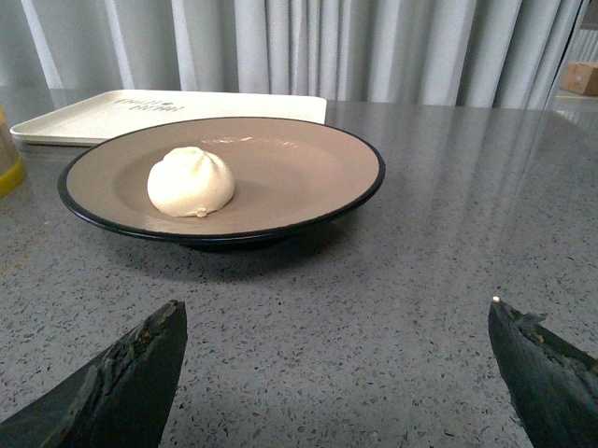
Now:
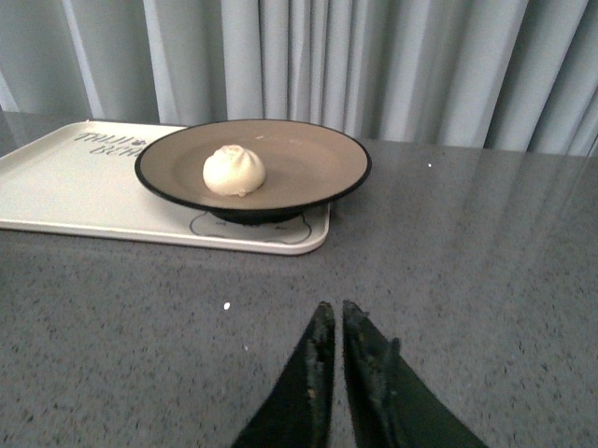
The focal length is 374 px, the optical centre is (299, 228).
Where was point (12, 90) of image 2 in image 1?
[58, 69]
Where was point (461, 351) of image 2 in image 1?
[416, 197]
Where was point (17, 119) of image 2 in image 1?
[60, 93]
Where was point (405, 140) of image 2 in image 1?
[390, 101]
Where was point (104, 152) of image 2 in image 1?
[140, 109]
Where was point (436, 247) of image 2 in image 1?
[406, 154]
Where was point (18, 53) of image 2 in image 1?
[64, 37]
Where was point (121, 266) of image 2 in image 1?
hidden
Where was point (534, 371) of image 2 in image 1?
[466, 204]
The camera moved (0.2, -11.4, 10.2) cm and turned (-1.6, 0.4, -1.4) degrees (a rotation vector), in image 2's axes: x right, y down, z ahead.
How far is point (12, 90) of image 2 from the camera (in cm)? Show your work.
Match in image 1: (58, 69)
Lens distortion: small
Corrected for the turn = (58, 69) rotated by (1.6, -0.4, 1.4) degrees = (55, 50)
Disparity in x = 55 - 12 = 43 px
Pixels from centre = 55 - 299 = -244 px
Depth = (focal length · move right - pixels from centre · move ahead) / disparity = (374 · 0.2 - (-244) · 10.2) / 43 = (74.8 - (-2488.8)) / 43 = 2563.6 / 43 = 59.6 cm
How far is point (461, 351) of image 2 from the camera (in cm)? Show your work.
Match in image 1: (416, 197)
Lens distortion: small
Corrected for the turn = (416, 197) rotated by (1.6, -0.4, 1.4) degrees = (414, 189)
Disparity in y = 189 - 351 = -162 px
Pixels from centre = 189 - 228 = -39 px
Depth = (focal length · move down - pixels from centre · move ahead) / disparity = (374 · (-11.4) - (-39) · 10.2) / (-162) = (-4263.6 - (-397.8)) / (-162) = -3865.8 / (-162) = 23.9 cm
